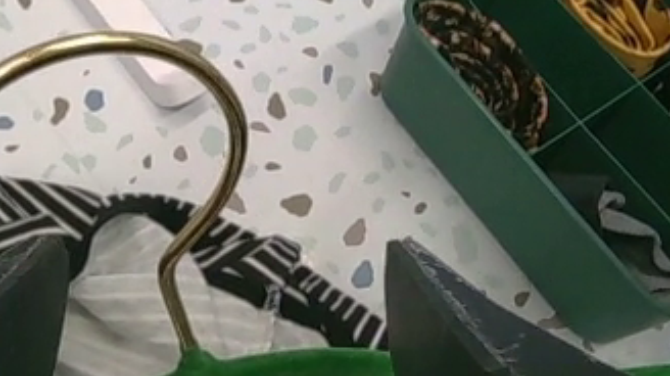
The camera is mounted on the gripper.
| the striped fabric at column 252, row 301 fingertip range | 20.4 cm |
